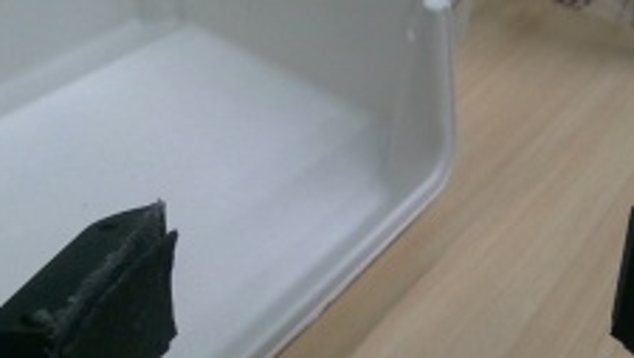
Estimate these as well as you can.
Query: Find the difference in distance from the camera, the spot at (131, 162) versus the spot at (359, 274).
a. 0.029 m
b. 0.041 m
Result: b. 0.041 m
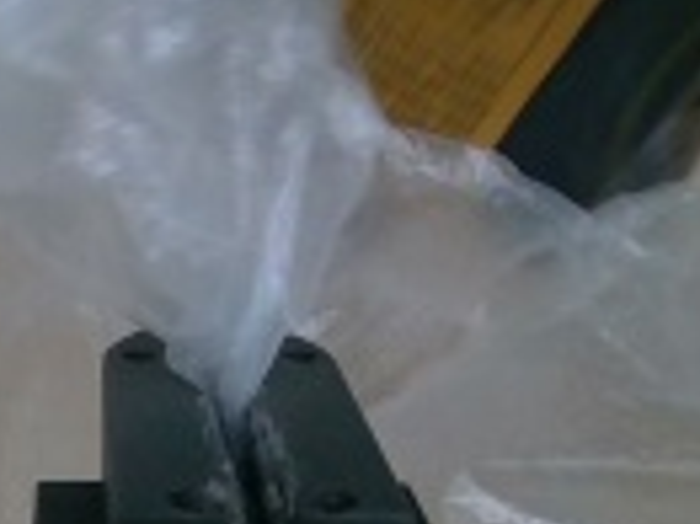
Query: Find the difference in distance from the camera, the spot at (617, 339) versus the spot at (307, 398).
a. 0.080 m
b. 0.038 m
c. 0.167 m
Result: a. 0.080 m
